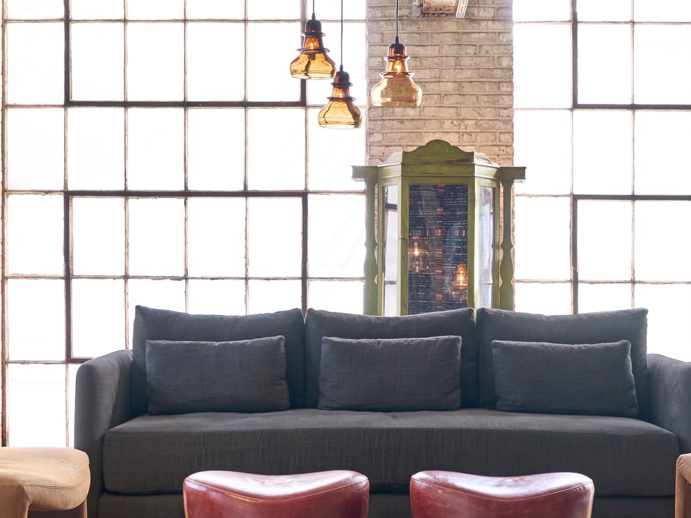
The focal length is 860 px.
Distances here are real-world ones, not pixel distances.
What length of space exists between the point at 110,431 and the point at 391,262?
208 cm

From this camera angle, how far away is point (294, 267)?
5852 mm

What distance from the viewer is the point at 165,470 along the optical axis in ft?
11.5

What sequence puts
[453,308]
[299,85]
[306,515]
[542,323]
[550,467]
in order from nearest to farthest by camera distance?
[306,515] → [550,467] → [542,323] → [453,308] → [299,85]

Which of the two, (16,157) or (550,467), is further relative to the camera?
(16,157)

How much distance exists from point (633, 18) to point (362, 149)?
202cm

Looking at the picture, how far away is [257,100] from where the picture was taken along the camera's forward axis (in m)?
5.93

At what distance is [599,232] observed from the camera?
569 centimetres

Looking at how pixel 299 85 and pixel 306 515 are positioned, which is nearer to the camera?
pixel 306 515

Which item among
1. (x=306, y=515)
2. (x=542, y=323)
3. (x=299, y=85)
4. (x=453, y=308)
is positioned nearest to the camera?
(x=306, y=515)

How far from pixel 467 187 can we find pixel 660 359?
5.28 feet

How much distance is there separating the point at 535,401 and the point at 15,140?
161 inches

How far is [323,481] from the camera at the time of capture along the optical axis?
9.31ft

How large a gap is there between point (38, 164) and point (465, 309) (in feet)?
10.9

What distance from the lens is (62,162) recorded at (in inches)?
237

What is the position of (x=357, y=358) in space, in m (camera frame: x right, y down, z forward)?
(0.06, 0.46, 3.99)

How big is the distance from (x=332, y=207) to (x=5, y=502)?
11.6ft

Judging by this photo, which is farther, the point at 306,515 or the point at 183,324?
the point at 183,324

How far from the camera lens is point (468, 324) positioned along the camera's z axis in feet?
13.7

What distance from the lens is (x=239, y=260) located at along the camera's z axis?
588 centimetres

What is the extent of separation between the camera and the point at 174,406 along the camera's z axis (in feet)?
13.0

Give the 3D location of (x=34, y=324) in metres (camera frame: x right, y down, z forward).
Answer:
(-2.12, 0.46, 6.02)

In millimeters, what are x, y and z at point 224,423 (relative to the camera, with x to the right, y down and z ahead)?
(-513, 700, 3663)
